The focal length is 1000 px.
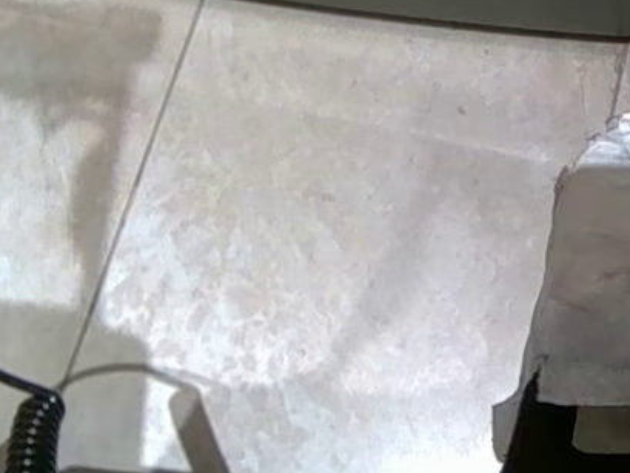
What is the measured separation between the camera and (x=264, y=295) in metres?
0.768

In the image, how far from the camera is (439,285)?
2.431 feet

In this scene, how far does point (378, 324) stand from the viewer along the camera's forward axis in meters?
0.744

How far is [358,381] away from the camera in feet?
2.416

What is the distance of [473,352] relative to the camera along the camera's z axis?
0.723 metres

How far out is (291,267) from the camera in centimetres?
76.8

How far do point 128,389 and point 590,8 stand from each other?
43.0 cm

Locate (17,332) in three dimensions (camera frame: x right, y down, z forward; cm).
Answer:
(-20.4, 6.7, 79.9)

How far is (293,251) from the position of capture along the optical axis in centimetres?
77.2

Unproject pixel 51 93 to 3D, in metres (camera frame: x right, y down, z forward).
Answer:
(-0.196, -0.113, 0.847)

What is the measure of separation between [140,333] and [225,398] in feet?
0.261

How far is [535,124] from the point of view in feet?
2.488

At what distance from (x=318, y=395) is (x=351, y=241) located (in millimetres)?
115

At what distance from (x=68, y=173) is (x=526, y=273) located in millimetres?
355

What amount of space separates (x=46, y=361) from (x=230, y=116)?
0.219m

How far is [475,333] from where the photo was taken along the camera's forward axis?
0.726 m

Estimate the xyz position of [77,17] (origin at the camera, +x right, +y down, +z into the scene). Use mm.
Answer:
(-182, -176, 861)

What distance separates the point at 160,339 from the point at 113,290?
0.053 m
